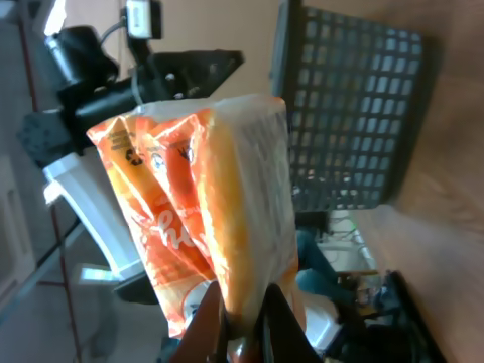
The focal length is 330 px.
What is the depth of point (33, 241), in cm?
336.3
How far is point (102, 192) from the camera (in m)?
0.444
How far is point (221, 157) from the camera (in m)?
0.069
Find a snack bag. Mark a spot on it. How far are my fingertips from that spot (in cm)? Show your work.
Where the fingertips would meet: pixel (254, 300), depth ≈ 9.5 cm
Snack bag: pixel (216, 150), depth ≈ 6.8 cm
Forward = object depth - fingertip depth = 6.8 - 9.5 = -2.7 cm
Right of the fingertips ≈ -0.8 cm
Down from the fingertips ≈ -4.1 cm
Distance = sqrt(forward^2 + right^2 + down^2) = sqrt((-2.7)^2 + (-0.8)^2 + (-4.1)^2) = 5.0 cm
